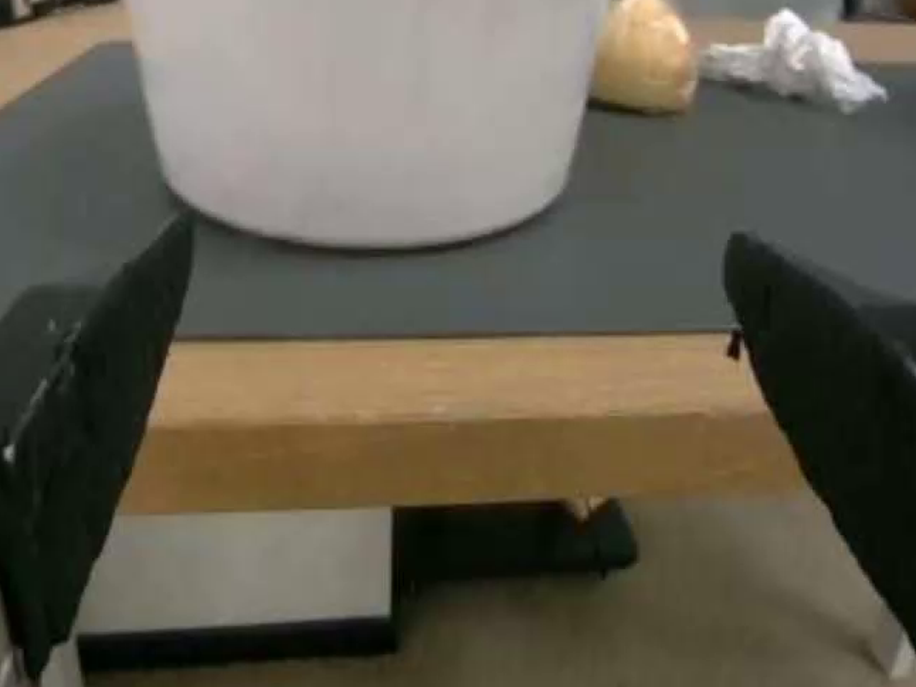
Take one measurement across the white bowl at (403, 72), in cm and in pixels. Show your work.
True size ≈ 17.5 cm
Opposite edges: (139, 57), (588, 84)
Size in pixels = sqrt((588 - 139)^2 + (84 - 57)^2) = 450 px
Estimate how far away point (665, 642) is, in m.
1.142
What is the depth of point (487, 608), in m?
1.182
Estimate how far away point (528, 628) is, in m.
1.149
